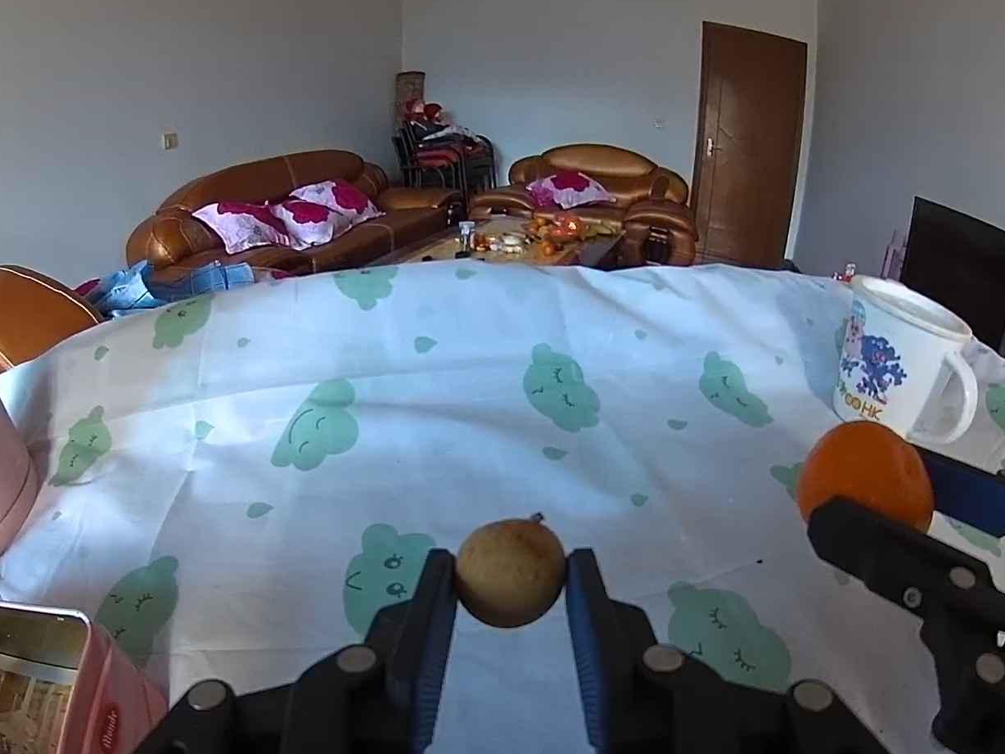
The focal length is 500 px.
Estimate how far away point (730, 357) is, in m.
0.328
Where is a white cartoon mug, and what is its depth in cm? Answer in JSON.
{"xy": [903, 341], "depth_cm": 23.5}
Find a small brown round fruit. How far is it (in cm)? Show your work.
Position in the image: (508, 563)
Edge pixels: (457, 573), (564, 573)
Apparent size = 564 − 457 = 107 px
True size ≈ 2.4 cm
Depth = focal length × true size / apparent size = 500 × 2.4 / 107 = 11.2 cm
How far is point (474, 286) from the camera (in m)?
0.316
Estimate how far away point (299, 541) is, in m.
0.203
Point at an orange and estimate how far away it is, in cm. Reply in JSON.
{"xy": [867, 463], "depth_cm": 11.1}
